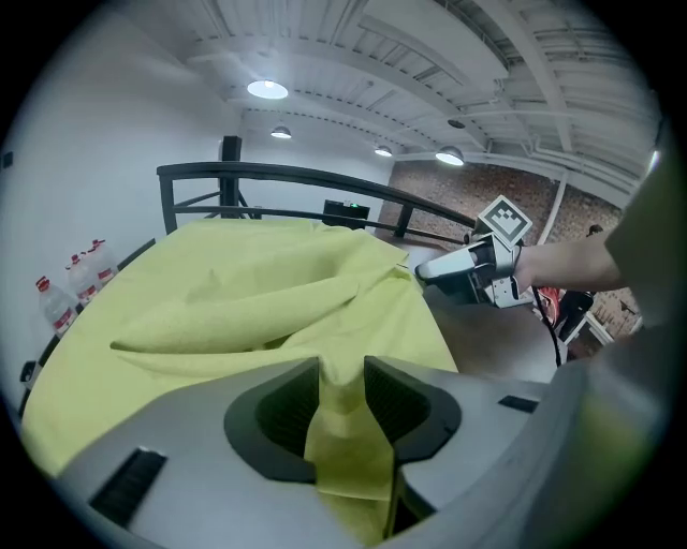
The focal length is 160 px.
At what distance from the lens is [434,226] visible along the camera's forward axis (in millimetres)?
4305

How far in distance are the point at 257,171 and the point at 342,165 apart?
17.893ft

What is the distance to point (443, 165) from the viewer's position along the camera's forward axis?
3872 mm

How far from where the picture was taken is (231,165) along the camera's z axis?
592 mm

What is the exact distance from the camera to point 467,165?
124.00 inches

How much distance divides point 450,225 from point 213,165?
478.5 centimetres

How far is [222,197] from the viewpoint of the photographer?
4.093 feet

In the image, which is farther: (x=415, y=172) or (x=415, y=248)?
(x=415, y=172)

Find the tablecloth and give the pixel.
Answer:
[236,312]

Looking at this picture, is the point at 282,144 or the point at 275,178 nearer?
the point at 275,178

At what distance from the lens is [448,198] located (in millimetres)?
3830

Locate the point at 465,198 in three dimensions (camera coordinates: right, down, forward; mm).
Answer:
(3077, -1907, 3325)

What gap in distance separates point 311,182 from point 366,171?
5750 mm

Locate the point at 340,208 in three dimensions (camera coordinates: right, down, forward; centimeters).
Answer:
(-10.8, -244.9, 580.4)

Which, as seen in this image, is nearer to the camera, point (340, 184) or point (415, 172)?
point (340, 184)

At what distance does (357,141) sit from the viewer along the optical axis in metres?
4.635

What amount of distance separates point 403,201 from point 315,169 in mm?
552

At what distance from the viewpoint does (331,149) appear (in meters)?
4.584
